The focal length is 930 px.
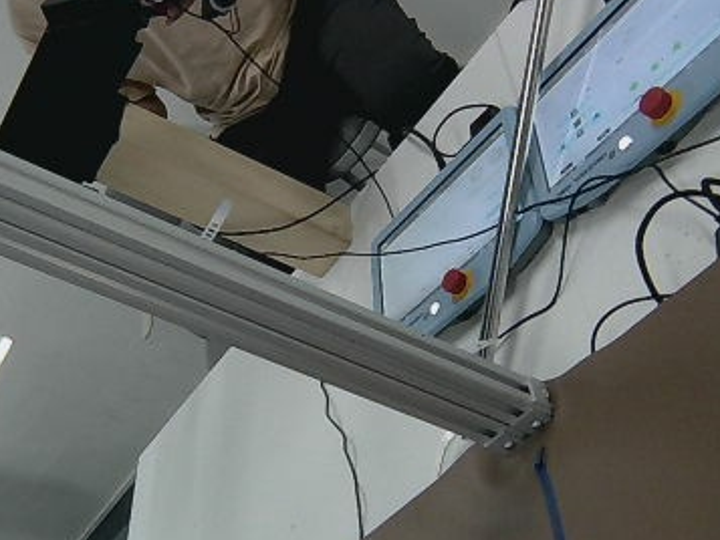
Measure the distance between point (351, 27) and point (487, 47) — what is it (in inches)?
12.60

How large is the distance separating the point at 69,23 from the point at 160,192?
292 millimetres

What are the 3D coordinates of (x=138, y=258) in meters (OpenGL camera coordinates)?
(-0.146, 0.007, -0.605)

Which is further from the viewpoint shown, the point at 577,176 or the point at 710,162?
the point at 577,176

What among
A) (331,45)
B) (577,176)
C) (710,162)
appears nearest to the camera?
(710,162)

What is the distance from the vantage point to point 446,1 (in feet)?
8.503

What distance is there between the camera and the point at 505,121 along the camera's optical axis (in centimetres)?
112.4

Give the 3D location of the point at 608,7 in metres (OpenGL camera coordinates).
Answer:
(0.267, 0.285, -1.035)

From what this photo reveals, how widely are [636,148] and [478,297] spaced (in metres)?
0.241

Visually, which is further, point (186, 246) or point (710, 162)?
point (710, 162)

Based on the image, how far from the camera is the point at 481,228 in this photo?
109.1 centimetres

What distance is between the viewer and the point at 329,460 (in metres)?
1.254

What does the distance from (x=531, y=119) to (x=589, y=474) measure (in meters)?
0.470

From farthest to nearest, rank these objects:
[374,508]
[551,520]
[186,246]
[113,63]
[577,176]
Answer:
[113,63], [374,508], [577,176], [551,520], [186,246]

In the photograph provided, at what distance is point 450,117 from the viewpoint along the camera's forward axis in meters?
1.316

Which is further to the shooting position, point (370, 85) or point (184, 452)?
point (184, 452)

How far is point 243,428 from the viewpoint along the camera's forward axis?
5.049 feet

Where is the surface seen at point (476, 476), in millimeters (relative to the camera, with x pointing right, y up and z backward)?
(98, -174, -799)

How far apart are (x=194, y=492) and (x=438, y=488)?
34.46 inches

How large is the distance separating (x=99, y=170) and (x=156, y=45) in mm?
396

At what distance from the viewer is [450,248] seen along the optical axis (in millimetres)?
1130

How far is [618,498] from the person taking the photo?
662 millimetres

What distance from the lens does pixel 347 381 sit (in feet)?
2.298
